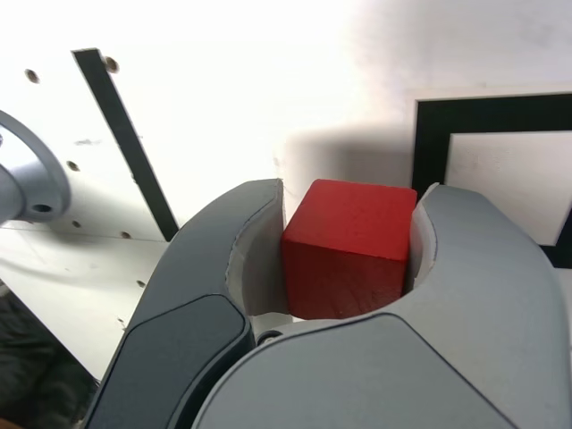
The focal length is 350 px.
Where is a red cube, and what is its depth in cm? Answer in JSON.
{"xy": [349, 245], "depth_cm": 10.3}
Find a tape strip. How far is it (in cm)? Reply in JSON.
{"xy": [126, 138], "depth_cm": 23.3}
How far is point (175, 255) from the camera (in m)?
0.09
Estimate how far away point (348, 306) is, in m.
0.11
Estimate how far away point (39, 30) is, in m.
0.20
